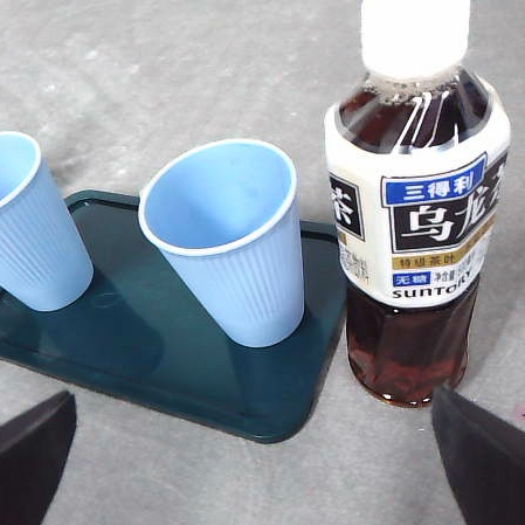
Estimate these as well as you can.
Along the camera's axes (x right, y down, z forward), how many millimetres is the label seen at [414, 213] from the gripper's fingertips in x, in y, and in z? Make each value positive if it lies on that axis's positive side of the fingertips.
(52, -51, 52)
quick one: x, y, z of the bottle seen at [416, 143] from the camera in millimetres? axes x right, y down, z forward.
(50, -42, 163)
